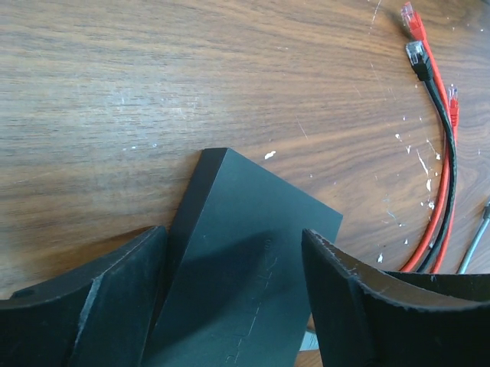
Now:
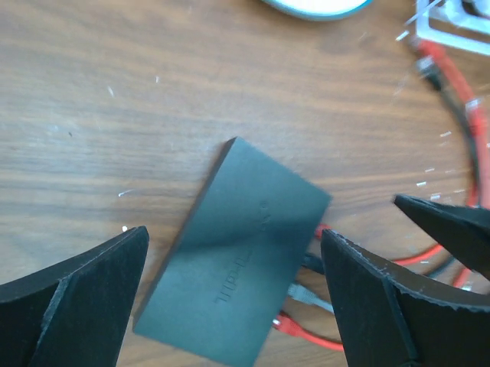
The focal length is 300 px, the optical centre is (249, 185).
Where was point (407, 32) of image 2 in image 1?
out of view
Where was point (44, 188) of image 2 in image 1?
out of view
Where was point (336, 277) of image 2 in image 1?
on the gripper
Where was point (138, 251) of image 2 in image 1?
on the gripper
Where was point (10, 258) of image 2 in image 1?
out of view
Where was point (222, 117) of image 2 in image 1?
[144, 42]
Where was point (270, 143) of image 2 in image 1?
[226, 88]
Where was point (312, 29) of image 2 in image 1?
out of view
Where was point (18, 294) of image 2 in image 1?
on the gripper
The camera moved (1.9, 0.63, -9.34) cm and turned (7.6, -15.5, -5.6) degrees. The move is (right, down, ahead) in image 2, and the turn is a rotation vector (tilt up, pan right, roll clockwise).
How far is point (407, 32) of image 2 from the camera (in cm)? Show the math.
Match in image 1: out of view, so can't triangulate
Estimated depth ≈ 31.6 cm
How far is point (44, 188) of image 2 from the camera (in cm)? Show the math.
Match in image 1: out of view, so can't triangulate
Estimated depth ≈ 20.6 cm
